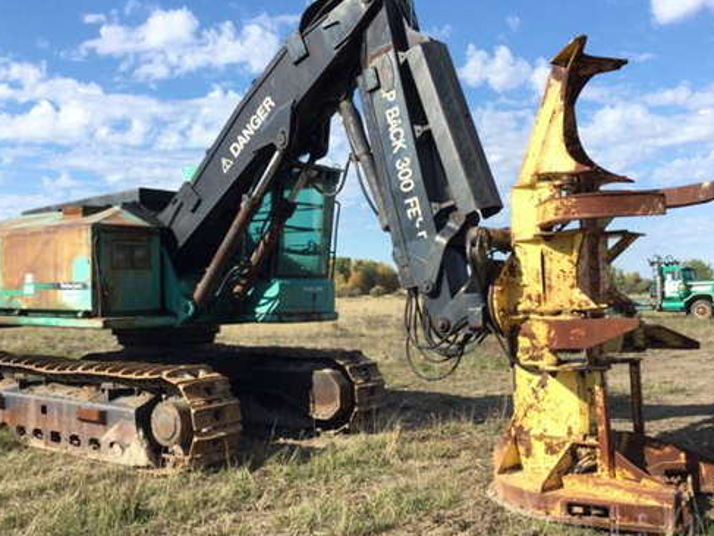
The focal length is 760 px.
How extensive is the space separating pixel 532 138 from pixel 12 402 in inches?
246

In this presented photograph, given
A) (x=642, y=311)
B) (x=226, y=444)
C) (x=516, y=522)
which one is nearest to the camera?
(x=516, y=522)

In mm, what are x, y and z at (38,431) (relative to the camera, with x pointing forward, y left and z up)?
(8227, 3446, -1770)

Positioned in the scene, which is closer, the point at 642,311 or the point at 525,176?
the point at 525,176

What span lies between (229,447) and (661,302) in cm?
3100

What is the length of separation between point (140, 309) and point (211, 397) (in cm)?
161

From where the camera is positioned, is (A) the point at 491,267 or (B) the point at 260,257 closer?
(A) the point at 491,267

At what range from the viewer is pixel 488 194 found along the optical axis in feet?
18.6

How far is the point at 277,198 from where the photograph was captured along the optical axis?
26.0 ft

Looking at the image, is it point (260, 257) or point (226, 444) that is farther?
point (260, 257)

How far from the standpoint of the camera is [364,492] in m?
5.92

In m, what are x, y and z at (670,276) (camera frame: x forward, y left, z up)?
(33.78, -13.88, -0.35)

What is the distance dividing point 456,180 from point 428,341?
1279 millimetres

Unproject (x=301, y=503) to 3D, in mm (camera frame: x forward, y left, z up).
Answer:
(5701, 417, -1762)

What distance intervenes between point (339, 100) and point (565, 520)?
4.03 meters

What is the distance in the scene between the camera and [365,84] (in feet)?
21.1

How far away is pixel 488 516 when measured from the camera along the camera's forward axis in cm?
526

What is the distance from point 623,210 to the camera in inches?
194

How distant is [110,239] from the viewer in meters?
7.72

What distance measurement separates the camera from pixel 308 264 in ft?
29.0

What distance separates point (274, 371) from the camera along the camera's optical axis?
885 centimetres

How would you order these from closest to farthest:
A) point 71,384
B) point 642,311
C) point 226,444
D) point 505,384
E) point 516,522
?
point 516,522 < point 226,444 < point 71,384 < point 505,384 < point 642,311

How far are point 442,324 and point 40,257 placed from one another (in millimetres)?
4616
